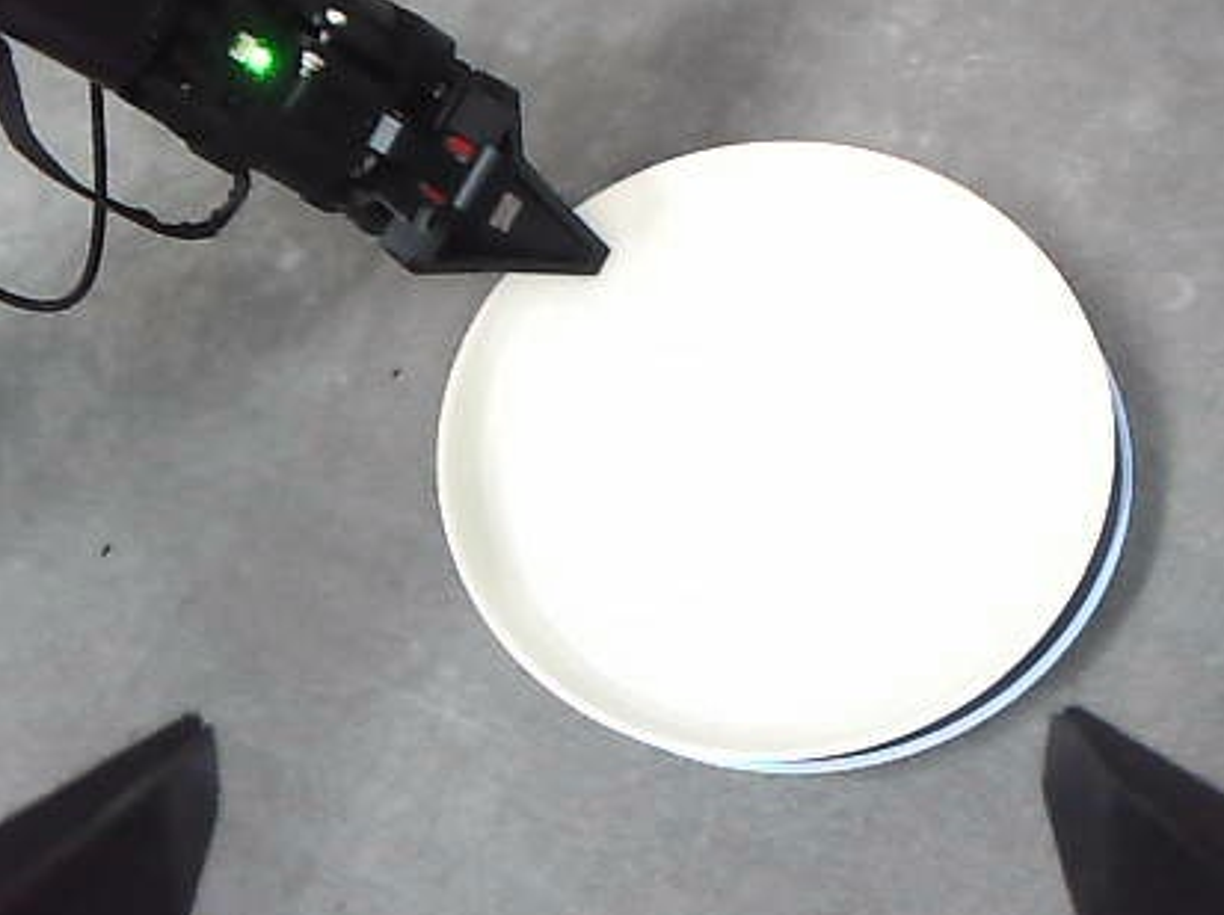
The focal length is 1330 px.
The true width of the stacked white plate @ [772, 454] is 22 cm.
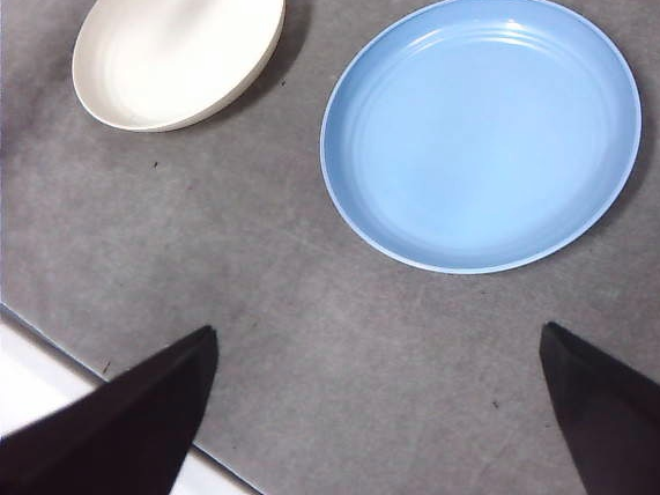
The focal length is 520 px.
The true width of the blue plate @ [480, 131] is 20 cm.
